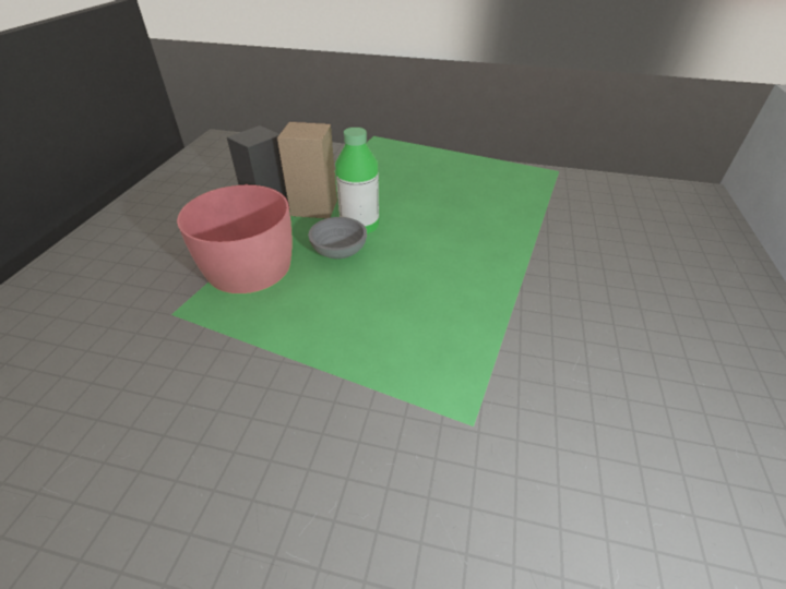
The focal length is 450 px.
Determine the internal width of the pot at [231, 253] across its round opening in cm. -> around 13 centimeters
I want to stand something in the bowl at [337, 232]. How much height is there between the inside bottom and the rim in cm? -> around 3 centimeters
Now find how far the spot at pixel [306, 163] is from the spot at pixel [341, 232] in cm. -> around 11 centimeters
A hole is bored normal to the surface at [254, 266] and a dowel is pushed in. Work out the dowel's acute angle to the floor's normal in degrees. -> around 84°
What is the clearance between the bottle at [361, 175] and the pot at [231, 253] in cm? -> around 9 centimeters
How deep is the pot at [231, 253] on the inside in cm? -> around 8 centimeters
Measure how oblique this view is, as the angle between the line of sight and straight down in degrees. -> around 48°
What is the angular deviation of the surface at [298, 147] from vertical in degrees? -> around 0°
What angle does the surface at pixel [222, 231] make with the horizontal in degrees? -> around 80°
